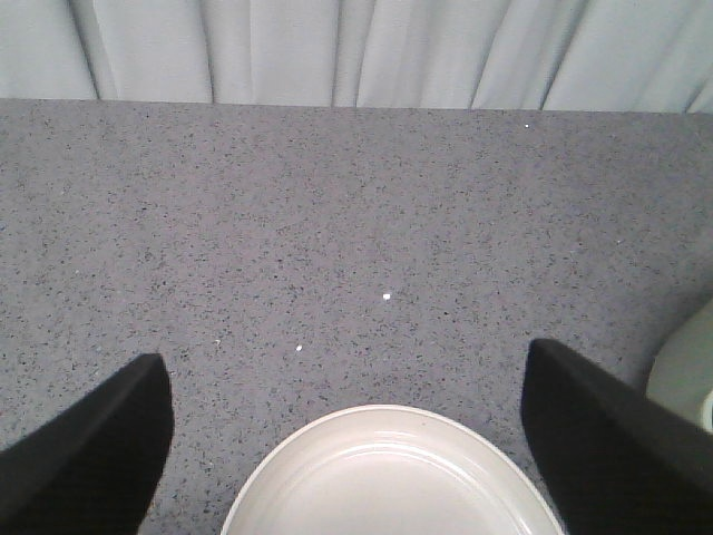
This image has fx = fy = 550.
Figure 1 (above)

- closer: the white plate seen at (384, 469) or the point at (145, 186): The white plate seen at (384, 469)
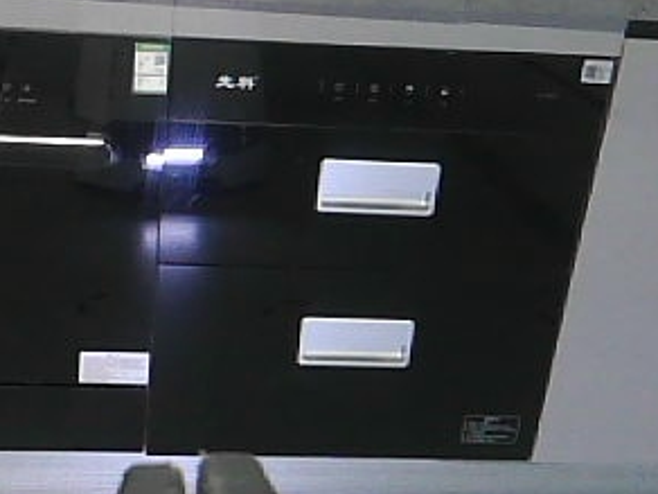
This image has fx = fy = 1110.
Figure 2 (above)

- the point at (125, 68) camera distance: 138.7 cm
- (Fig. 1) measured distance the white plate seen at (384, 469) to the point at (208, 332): 16.2 cm
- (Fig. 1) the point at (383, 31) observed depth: 54.4 cm
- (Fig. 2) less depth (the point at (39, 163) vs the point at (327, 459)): The point at (39, 163)
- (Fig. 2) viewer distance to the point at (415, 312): 161.6 cm
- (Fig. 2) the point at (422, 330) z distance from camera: 163.0 cm
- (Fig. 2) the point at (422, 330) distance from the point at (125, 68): 57.5 cm
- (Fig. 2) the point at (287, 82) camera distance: 143.9 cm
